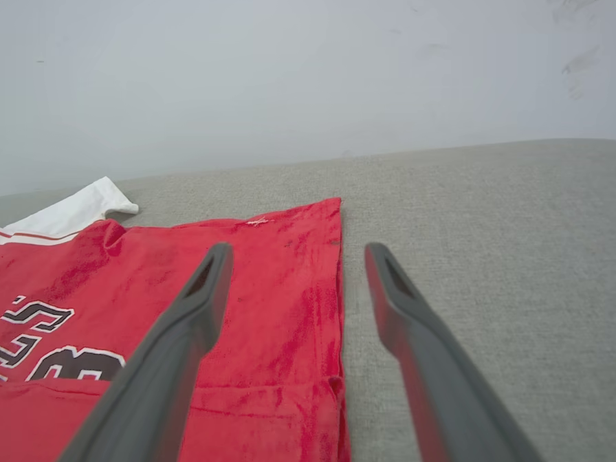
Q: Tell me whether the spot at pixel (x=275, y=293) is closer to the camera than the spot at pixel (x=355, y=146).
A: yes
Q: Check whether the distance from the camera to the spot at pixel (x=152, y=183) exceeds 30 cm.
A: yes
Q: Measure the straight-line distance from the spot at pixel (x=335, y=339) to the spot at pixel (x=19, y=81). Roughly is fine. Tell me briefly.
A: Close to 76 cm.
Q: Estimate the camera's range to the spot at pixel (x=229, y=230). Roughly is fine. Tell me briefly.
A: Roughly 31 cm.
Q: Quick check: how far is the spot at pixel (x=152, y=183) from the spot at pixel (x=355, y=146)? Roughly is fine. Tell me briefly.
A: Best guess: 35 cm.
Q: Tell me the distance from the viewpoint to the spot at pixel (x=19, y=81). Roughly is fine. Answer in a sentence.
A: I'd say 59 cm.
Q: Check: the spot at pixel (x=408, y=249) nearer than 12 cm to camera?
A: no
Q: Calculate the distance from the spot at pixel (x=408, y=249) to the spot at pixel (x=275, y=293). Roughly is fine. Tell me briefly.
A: Estimated: 11 cm.
